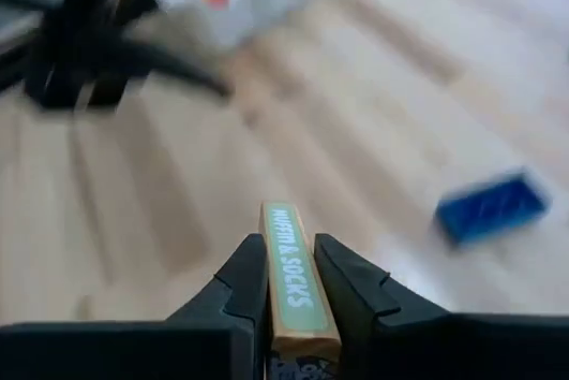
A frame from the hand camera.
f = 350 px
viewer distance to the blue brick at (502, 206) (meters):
0.247
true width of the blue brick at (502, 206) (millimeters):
36
